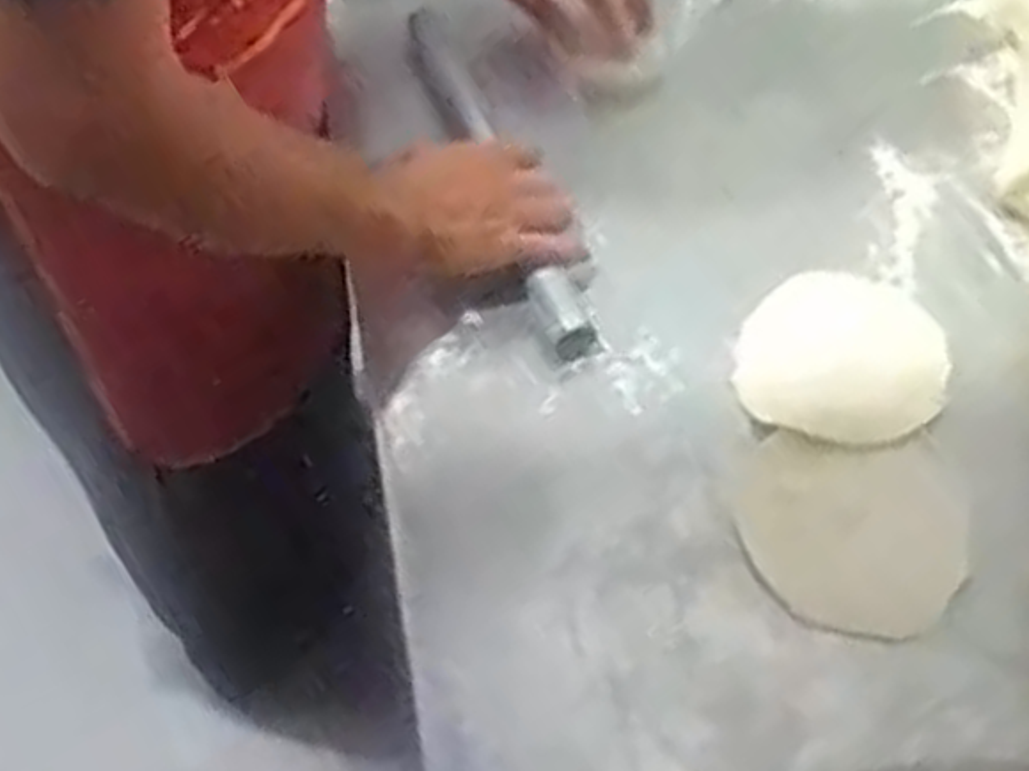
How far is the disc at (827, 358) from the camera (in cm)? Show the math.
Edges: (733, 358), (950, 358)
Actual span: about 12.5 cm
Span in pixels = 950 - 733 = 217 px
Focal length: about 1410 px
Distance = focal length * actual span / span in pixels = 1410 * 12.5 / 217 = 81.2 cm
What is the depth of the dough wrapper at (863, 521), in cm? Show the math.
Edges: (732, 518), (969, 518)
Actual span: about 12.6 cm
Span in pixels = 969 - 732 = 237 px
Distance = focal length * actual span / span in pixels = 1410 * 12.6 / 237 = 75.0 cm
